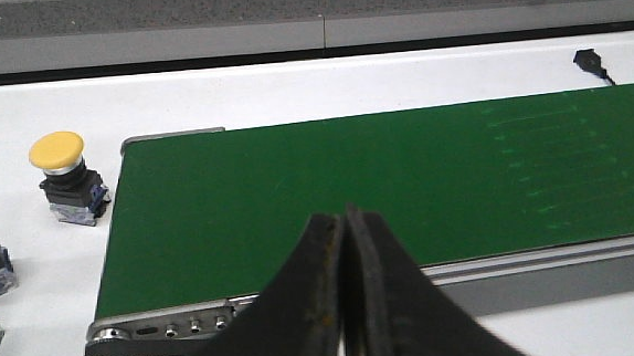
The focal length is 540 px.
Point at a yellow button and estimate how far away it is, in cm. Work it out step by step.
Position in the image: (59, 149)
Edge pixels: (30, 150), (82, 150)
Size in pixels = 82 - 30 = 52 px
Real size ≈ 3.8 cm
Depth = focal length × real size / size in pixels = 540 × 3.8 / 52 = 39.5 cm
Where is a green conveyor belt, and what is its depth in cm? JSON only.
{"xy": [515, 174], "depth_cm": 39.7}
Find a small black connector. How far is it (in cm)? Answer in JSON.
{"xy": [587, 60], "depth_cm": 60.3}
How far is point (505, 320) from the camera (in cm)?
38.8
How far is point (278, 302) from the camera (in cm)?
8.0
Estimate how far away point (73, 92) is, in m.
0.580
